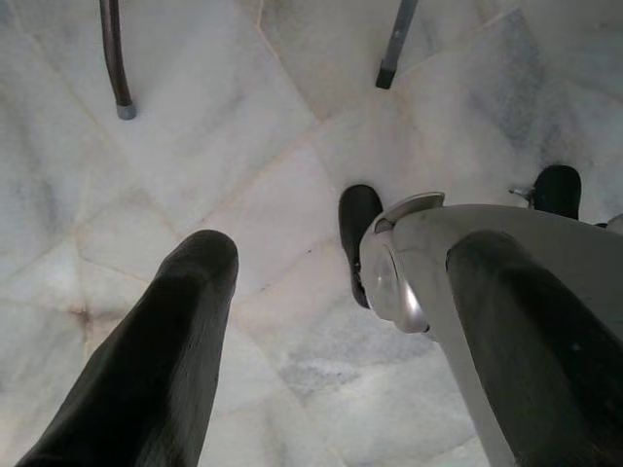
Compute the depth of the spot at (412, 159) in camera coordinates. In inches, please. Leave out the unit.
23.2
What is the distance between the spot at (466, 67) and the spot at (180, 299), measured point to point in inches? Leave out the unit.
24.1
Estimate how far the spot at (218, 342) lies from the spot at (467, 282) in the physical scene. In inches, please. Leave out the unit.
2.3
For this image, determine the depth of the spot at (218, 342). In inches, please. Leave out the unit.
3.5
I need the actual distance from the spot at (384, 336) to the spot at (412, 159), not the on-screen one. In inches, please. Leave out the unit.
11.1
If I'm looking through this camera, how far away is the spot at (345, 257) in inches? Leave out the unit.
24.2
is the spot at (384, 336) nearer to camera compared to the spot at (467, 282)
no
